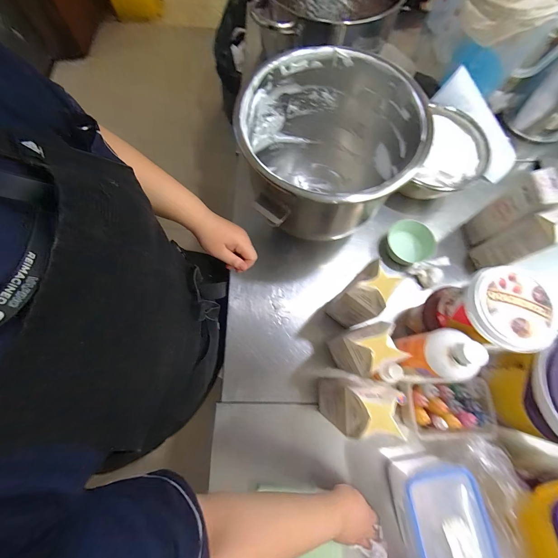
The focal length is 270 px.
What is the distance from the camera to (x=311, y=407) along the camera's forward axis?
59.5 centimetres

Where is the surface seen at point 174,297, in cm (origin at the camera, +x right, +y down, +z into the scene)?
(-13.7, 2.4, 35.3)

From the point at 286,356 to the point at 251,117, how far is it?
1.680ft

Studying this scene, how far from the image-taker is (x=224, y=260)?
48.2 centimetres

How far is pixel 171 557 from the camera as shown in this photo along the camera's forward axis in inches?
9.93

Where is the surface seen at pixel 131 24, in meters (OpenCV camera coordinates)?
(-1.035, -1.792, 1.890)

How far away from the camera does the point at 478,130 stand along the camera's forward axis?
695 mm

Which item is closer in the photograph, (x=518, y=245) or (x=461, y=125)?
(x=518, y=245)

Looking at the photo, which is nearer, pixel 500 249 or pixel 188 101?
pixel 500 249

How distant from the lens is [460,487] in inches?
18.05

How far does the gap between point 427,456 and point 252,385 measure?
39.5 cm

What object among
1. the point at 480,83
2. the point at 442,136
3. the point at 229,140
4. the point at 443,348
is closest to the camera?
the point at 443,348

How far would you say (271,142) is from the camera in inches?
26.27

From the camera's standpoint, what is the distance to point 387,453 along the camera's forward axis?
588mm

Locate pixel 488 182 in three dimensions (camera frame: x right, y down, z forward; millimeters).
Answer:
(587, -270, 752)

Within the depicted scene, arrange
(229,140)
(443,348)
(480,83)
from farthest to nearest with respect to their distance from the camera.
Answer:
1. (229,140)
2. (480,83)
3. (443,348)

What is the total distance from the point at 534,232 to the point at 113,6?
2.85m

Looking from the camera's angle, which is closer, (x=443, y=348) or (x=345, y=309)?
(x=443, y=348)

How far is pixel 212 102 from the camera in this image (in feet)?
5.14

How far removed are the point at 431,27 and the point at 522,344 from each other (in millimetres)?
1084

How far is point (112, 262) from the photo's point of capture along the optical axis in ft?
0.77

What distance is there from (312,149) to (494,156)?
0.52 meters

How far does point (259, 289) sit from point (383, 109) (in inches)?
18.81
